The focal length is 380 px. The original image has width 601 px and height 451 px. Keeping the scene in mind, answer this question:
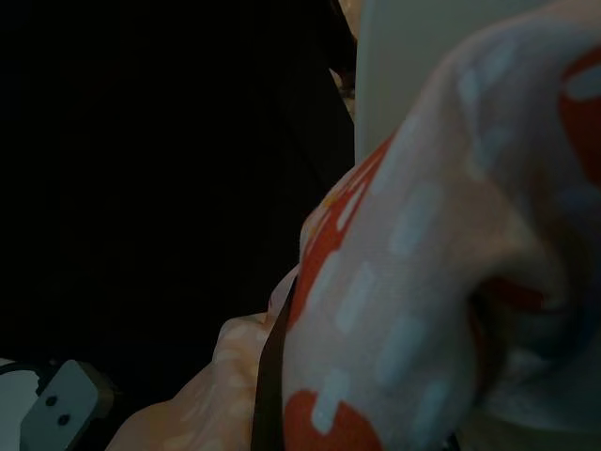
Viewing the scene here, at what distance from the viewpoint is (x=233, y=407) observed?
9.1 centimetres

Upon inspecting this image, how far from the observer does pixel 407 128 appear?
67mm

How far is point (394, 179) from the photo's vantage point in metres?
0.07

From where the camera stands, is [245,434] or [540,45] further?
[245,434]

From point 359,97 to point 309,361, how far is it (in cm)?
27.1

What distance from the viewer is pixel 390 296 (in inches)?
2.38

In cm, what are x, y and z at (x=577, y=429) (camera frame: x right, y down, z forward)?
(4.8, 3.6, 6.7)

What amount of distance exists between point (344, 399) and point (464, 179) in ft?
0.13

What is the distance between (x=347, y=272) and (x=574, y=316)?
0.04 meters

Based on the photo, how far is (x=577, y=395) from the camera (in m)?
0.06

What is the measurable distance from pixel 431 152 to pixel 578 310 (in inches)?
1.35

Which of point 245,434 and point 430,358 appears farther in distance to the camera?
point 245,434

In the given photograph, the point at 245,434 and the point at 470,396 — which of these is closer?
the point at 470,396

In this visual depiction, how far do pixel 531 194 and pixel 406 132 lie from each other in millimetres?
22

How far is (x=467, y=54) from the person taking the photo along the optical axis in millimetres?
63

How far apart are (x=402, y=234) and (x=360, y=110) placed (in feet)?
0.87

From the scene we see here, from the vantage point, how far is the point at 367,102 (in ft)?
0.96

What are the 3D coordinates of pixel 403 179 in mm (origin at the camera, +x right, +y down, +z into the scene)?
(17, -7, 64)

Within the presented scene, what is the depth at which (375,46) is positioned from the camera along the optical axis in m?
0.27

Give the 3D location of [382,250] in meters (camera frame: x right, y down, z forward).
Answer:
(0.014, 0.005, 0.063)

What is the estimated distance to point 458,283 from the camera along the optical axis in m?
0.06
